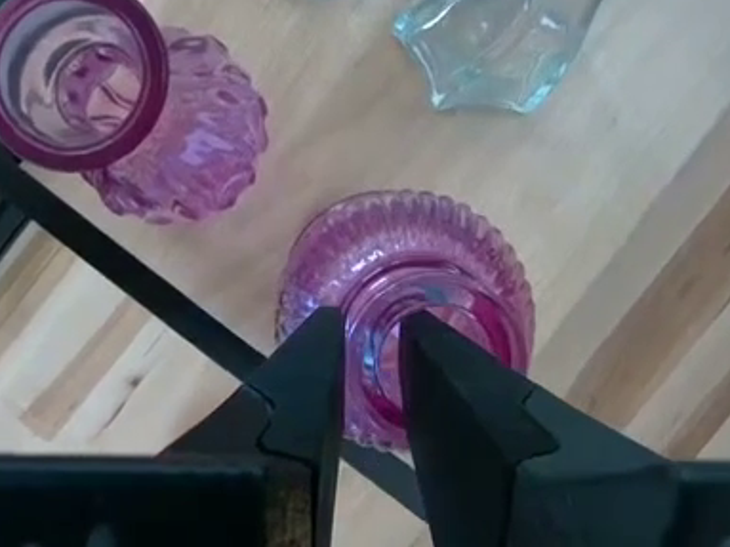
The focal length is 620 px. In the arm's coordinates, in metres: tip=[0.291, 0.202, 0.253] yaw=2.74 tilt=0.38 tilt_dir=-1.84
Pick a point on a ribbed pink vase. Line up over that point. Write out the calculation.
Ribbed pink vase: at (408, 303)
Where the gripper would land: (379, 335)
Offset right in the picture ≈ 0.005 m
Offset up in the picture ≈ 0.005 m
Picture right, in the arm's axes = (cos(yaw), sin(yaw)) = (cos(2.74), sin(2.74)) = (-0.920, 0.391)
Picture up, in the arm's axes = (-sin(yaw), cos(yaw)) = (-0.391, -0.920)
Move = offset right × picture right + offset up × picture up = 0.005 × (-0.920, 0.391) + 0.005 × (-0.391, -0.920) = (-0.007, -0.003) m
Target = tip + move = (0.291, 0.202) + (-0.007, -0.003) = (0.284, 0.199) m
Length of the move = √((-0.007)² + (-0.003)²) = 0.008 m
Lined up before the move (within 0.02 m)? 0.008 < 0.02, so yes
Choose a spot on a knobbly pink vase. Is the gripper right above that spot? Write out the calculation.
Knobbly pink vase: at (132, 101)
Where the gripper would land: (379, 335)
Offset right in the picture ≈ -0.047 m
Offset up in the picture ≈ 0.044 m
Picture right, in the arm's axes = (cos(yaw), sin(yaw)) = (cos(2.74), sin(2.74)) = (-0.920, 0.391)
Picture up, in the arm's axes = (-sin(yaw), cos(yaw)) = (-0.391, -0.920)
Move = offset right × picture right + offset up × picture up = -0.047 × (-0.920, 0.391) + 0.044 × (-0.391, -0.920) = (0.026, -0.059) m
Target = tip + move = (0.291, 0.202) + (0.026, -0.059) = (0.317, 0.143) m
Length of the move = √(0.026² + (-0.059)²) = 0.064 m
Lined up (within 0.02 m)? 0.064 ≥ 0.02, so no
